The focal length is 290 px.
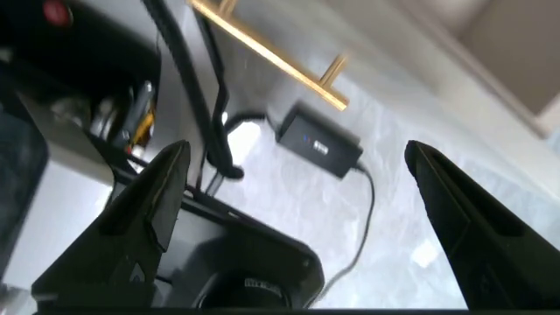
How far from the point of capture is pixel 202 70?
410mm

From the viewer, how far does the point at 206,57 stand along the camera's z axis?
15.97 inches

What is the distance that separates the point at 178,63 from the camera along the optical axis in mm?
392

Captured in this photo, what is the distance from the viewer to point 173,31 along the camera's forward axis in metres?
0.372

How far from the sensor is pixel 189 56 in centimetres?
39.4

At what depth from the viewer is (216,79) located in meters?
0.424
